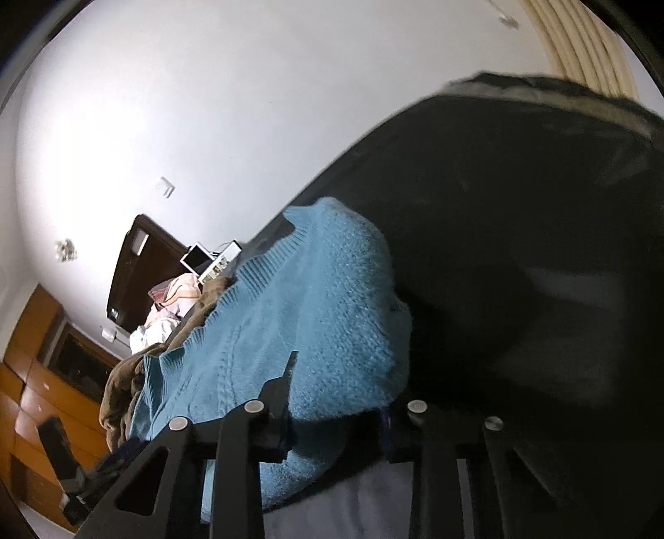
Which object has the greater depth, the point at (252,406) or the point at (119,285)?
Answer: The point at (119,285).
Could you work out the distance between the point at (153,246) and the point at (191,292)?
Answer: ~43.6 cm.
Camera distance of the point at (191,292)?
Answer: ~113.3 cm.
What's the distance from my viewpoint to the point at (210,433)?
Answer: ~6.7 cm.
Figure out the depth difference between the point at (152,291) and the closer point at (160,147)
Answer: ~59.7 cm.
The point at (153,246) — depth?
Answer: ~119.1 cm.
